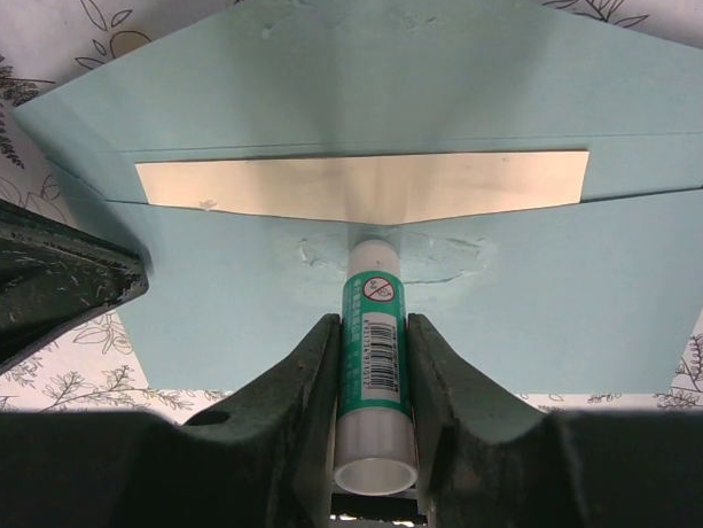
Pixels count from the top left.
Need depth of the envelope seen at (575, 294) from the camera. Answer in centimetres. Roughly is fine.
17
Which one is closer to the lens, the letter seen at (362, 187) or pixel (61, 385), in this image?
letter seen at (362, 187)
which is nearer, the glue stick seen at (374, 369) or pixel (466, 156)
glue stick seen at (374, 369)
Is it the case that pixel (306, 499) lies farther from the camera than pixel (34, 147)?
no
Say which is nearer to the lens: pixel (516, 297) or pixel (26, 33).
pixel (26, 33)
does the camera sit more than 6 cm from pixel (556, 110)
yes
